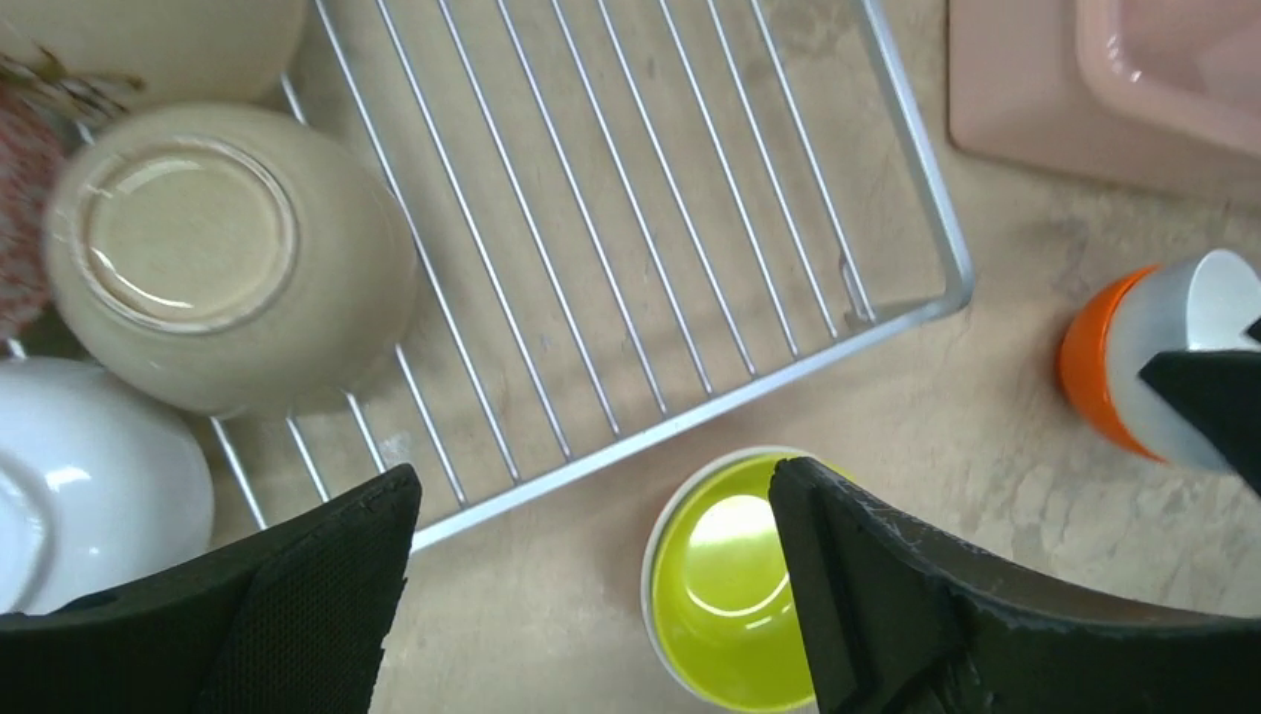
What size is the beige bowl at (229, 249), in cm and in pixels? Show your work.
Physical size ≈ 9.6 cm
Edge pixels: (217, 106), (246, 411)
Apparent size = √((246 - 217)² + (411 - 106)²) = 306 px
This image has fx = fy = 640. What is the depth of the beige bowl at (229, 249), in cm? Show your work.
Depth = focal length × physical size / apparent size = 640 × 9.6 / 306 = 20.1 cm
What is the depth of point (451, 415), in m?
0.302
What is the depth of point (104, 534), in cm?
18.4
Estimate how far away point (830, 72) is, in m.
0.368
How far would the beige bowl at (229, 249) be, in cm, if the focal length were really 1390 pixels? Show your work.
Depth = focal length × physical size / apparent size = 1390 × 9.6 / 306 = 43.6 cm
